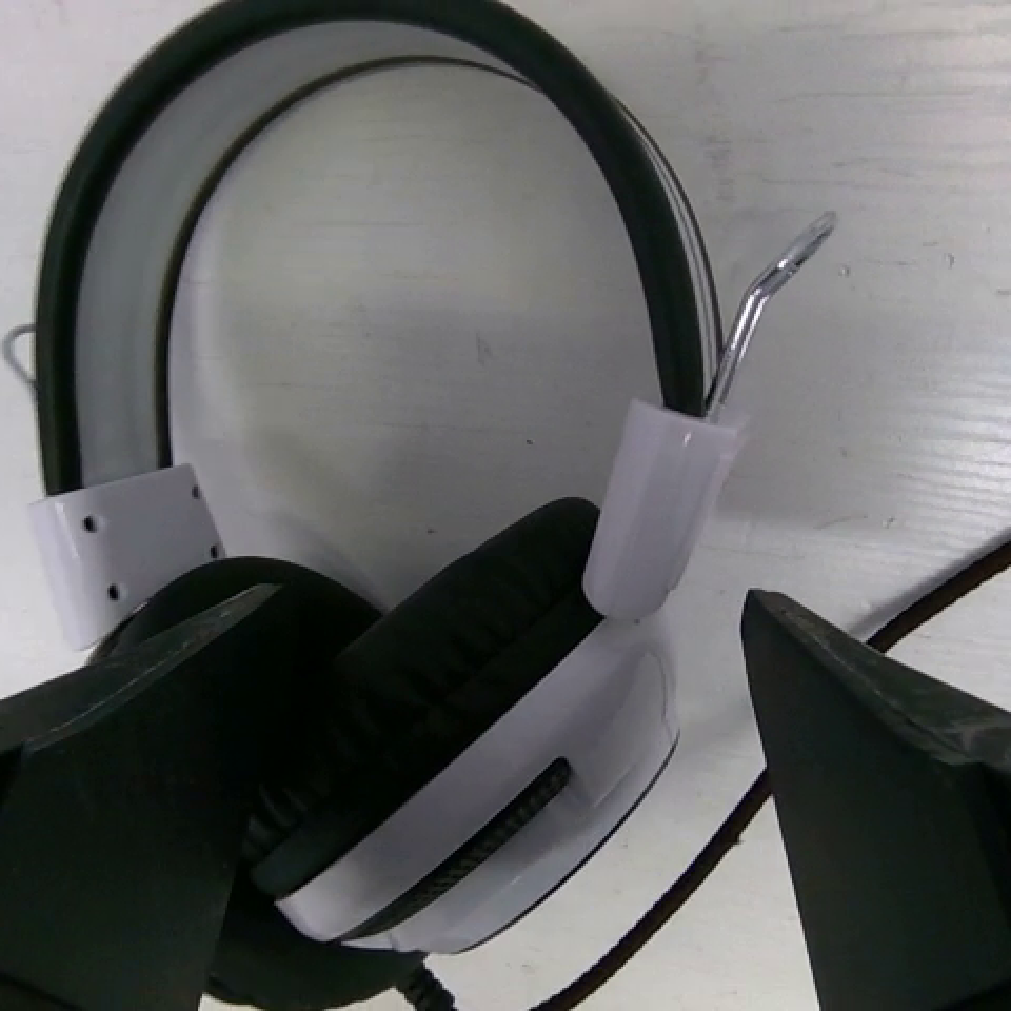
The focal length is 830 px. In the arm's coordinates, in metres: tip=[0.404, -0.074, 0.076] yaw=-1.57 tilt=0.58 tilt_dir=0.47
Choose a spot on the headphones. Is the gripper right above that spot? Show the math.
Headphones: pixel (477, 738)
Where the gripper would land: (514, 606)
Gap right in the picture ≈ 0.004 m
Gap up in the picture ≈ -0.008 m
Picture right, in the arm's axes = (cos(yaw), sin(yaw)) = (cos(-1.57), sin(-1.57)) = (0.001, -1.000)
Picture up, in the arm's axes = (-sin(yaw), cos(yaw)) = (1.000, 0.001)
Move = gap right × picture right + gap up × picture up = 0.004 × (0.001, -1.000) + (-0.008) × (1.000, 0.001) = (-0.008, -0.004) m
Target = tip + move = (0.404, -0.074) + (-0.008, -0.004) = (0.396, -0.078) m
Distance to move = √((-0.008)² + (-0.004)²) = 0.009 m
Lined up (within 0.02 m)? 0.009 < 0.02, so yes
